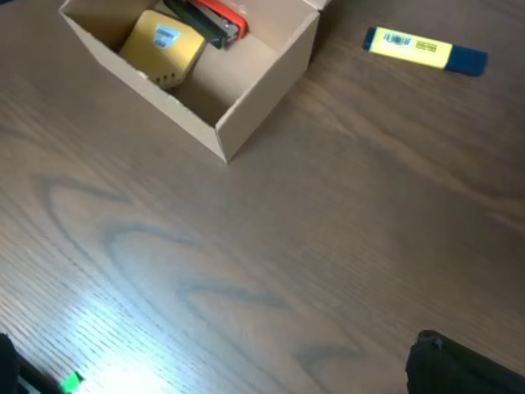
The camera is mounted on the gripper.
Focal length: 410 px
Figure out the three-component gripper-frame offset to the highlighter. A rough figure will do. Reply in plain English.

19 cm to the right, 6 cm up and 37 cm forward in the hand's frame.

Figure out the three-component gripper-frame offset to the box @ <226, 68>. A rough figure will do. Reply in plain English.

2 cm to the right, 3 cm up and 40 cm forward in the hand's frame.

